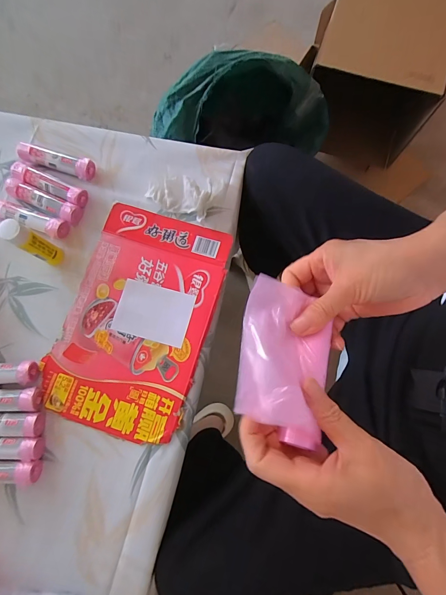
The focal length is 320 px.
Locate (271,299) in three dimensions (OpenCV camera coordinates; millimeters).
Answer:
(40, 1, 262)

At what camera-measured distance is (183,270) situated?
474 mm

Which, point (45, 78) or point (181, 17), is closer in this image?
point (45, 78)

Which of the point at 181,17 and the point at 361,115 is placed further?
the point at 181,17

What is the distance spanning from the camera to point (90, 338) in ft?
1.493

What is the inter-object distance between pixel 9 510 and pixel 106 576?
0.151m

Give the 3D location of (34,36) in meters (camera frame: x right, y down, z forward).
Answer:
(-0.676, -0.939, 1.144)

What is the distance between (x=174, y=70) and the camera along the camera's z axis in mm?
1028

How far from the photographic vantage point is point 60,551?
0.394m

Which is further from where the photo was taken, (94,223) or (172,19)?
(172,19)

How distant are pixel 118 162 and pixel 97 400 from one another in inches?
14.35

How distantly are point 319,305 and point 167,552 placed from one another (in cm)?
38.2

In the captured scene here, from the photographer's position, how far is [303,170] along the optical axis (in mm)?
464

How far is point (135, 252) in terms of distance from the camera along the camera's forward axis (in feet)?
1.579

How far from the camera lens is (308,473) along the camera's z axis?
20.1cm

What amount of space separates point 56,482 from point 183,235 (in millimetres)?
379

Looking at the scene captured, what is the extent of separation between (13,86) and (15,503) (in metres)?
1.111

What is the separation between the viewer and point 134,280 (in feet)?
1.551

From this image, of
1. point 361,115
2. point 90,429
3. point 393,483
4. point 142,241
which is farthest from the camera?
point 361,115

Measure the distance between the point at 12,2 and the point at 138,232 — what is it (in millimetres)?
1274

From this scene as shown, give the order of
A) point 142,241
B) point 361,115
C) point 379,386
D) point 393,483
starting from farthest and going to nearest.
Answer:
1. point 361,115
2. point 142,241
3. point 379,386
4. point 393,483

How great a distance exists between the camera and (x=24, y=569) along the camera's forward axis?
390 mm

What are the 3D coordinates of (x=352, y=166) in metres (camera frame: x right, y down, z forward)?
(0.370, -0.375, 0.907)
